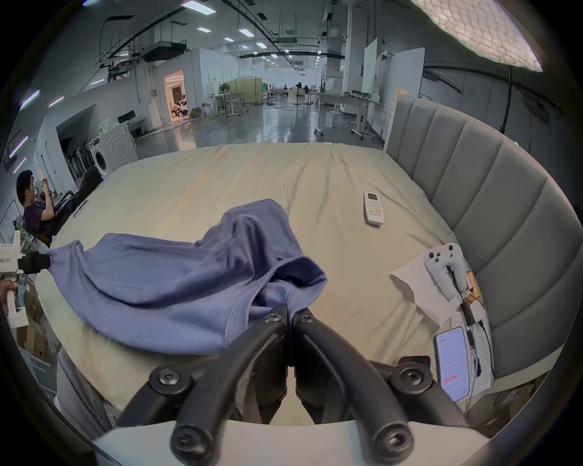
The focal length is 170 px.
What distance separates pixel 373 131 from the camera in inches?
121.98

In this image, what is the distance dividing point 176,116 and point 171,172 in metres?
7.579

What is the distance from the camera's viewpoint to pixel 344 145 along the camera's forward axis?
2.761 ft

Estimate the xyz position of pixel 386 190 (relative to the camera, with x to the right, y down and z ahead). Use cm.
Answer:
(32.6, -14.7, 52.6)

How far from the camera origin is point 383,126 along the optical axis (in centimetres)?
254.1

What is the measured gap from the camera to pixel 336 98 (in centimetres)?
219.2

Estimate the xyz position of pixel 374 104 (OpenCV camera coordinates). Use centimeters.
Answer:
(179.9, -278.3, 276.9)

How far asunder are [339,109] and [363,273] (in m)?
6.089

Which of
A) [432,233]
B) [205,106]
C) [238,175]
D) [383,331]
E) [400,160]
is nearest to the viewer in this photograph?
[383,331]

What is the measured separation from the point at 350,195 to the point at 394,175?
293mm

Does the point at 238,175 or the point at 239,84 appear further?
the point at 239,84

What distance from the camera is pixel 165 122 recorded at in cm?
483.7

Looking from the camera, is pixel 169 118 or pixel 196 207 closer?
pixel 196 207

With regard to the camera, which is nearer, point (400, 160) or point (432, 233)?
point (432, 233)

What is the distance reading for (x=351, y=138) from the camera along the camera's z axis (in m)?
2.602

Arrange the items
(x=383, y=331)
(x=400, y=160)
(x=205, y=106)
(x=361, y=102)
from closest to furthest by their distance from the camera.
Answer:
1. (x=383, y=331)
2. (x=400, y=160)
3. (x=361, y=102)
4. (x=205, y=106)

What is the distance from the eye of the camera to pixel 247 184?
1.759ft

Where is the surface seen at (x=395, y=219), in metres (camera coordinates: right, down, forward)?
(0.291, -0.039, 0.430)

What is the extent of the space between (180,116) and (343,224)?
8.124m

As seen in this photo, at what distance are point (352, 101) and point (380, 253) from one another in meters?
3.080

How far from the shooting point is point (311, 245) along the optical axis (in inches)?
14.62

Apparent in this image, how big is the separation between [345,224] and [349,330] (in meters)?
0.250

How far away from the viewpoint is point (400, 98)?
567mm
